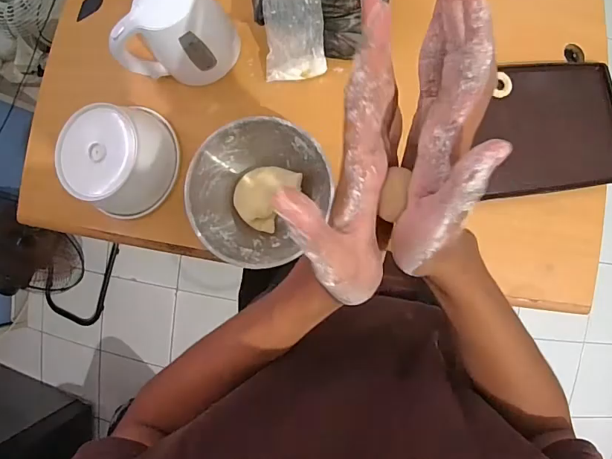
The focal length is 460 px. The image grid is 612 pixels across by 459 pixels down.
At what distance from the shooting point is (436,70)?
0.823ft

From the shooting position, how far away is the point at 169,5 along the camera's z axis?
60.4 cm

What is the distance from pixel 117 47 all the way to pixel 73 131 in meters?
0.171

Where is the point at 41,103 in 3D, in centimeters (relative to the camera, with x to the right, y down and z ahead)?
(-57.7, -27.5, 85.3)

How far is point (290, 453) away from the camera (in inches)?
10.32

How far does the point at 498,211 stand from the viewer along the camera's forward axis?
0.721 meters

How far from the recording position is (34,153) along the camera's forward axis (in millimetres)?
851

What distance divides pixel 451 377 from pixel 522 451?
101 mm

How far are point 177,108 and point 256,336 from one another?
62.3cm

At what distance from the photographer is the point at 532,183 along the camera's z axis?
77.1cm

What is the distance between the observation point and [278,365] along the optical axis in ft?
1.199

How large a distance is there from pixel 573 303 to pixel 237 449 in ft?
2.384

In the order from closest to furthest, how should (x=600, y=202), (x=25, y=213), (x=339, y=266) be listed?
(x=339, y=266)
(x=600, y=202)
(x=25, y=213)

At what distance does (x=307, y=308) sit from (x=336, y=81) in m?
0.576

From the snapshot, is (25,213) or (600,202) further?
(25,213)

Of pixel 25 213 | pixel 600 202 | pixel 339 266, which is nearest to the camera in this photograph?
pixel 339 266

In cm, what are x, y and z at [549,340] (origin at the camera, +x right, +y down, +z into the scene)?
(83.3, 38.0, 137.8)

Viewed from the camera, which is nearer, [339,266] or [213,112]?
[339,266]

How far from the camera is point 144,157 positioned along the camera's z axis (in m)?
0.711

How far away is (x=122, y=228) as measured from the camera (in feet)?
2.662

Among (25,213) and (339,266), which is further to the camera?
(25,213)

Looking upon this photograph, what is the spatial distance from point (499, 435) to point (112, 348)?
1556 millimetres

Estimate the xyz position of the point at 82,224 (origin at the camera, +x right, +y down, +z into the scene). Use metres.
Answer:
(-0.441, -0.009, 0.828)
